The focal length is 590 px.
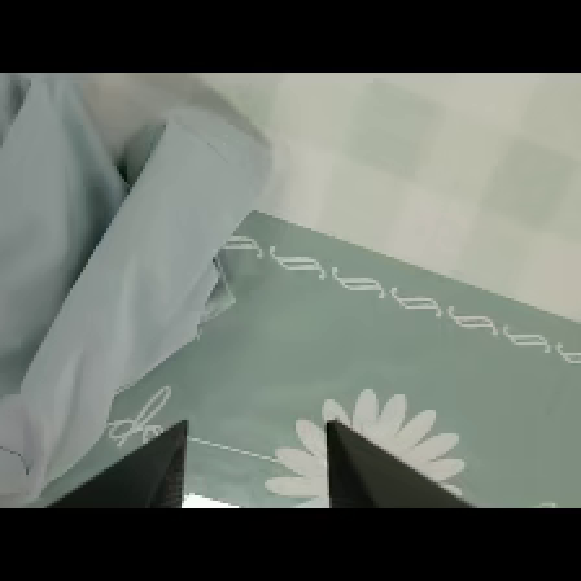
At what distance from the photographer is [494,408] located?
369 mm

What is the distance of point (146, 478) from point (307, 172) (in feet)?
0.694

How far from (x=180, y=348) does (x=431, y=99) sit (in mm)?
188

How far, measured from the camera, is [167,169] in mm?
304

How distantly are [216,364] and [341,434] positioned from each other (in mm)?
166

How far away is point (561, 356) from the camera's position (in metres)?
0.362

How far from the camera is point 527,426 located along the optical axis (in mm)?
376

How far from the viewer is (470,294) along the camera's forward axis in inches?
13.54

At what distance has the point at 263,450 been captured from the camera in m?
0.360

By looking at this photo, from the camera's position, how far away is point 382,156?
0.314 meters

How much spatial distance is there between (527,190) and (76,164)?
24.1 cm

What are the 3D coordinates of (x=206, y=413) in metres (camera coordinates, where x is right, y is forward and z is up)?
(-0.027, 0.349, -0.053)

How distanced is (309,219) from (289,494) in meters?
0.171

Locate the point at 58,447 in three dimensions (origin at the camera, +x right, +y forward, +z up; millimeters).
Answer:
(-106, 326, -68)

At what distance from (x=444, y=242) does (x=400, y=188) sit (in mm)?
41

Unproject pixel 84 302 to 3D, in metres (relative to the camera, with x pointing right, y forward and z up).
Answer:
(-0.085, 0.303, 0.011)

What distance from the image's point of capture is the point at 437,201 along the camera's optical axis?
32.4 centimetres

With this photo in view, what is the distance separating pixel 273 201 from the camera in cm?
31.6
